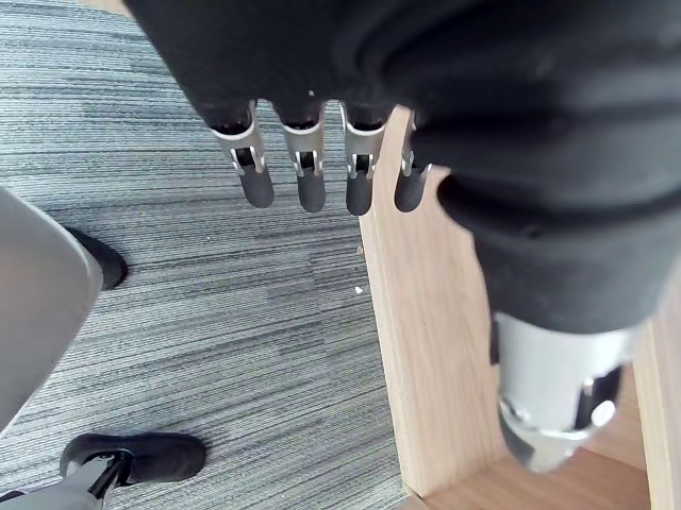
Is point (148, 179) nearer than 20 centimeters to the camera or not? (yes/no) no
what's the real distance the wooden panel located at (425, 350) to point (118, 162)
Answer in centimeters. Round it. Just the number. 63
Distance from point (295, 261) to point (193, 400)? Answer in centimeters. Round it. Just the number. 28
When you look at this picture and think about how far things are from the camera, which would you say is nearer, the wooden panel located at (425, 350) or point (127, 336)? point (127, 336)
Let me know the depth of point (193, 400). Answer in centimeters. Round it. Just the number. 53
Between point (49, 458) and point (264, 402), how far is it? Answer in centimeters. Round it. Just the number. 30
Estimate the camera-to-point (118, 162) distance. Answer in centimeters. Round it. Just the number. 51
